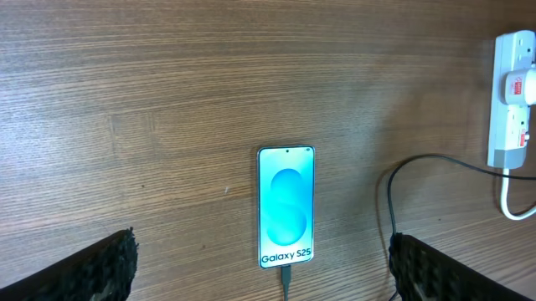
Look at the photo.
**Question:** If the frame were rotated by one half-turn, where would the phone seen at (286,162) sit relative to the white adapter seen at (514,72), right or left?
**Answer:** Right.

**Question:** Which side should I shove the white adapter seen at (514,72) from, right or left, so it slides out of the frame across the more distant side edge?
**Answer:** Right.

